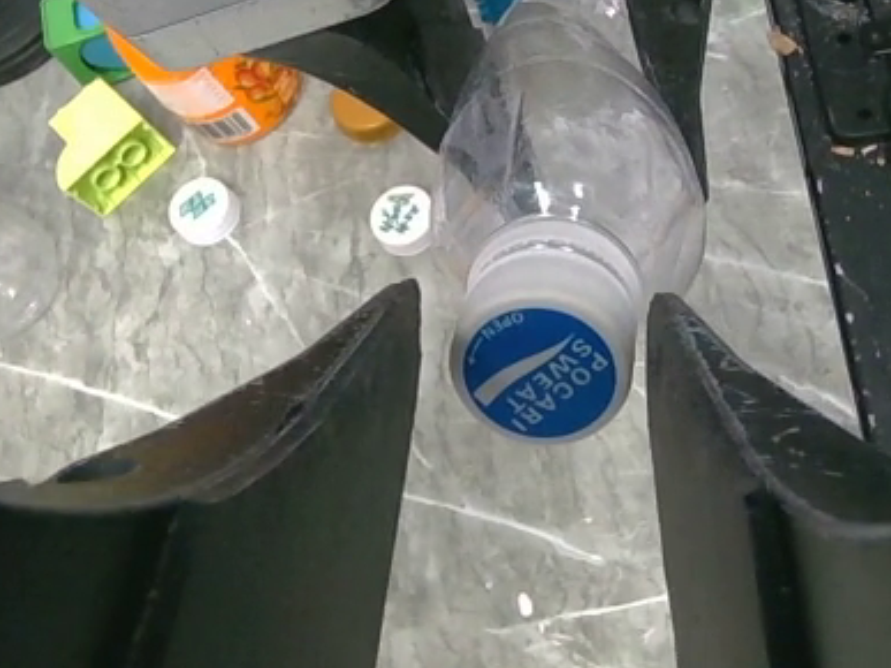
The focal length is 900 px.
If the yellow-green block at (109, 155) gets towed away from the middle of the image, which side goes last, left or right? Right
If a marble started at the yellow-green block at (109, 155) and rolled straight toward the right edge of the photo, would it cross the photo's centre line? Yes
